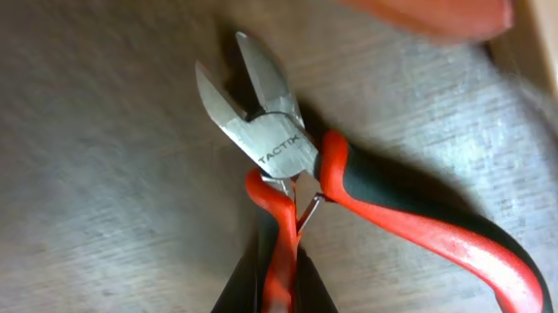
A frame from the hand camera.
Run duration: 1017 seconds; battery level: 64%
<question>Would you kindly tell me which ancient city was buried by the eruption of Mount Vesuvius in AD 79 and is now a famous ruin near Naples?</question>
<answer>Pompeii</answer>
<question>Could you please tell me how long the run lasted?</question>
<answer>The run lasted 1017 seconds.</answer>
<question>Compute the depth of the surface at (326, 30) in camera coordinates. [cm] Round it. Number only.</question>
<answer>6</answer>
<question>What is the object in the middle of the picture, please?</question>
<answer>It is a pair of side cutters.</answer>
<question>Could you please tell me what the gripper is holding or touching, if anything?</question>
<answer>A red and black handle</answer>
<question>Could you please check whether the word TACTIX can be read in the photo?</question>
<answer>Yes, it can.</answer>
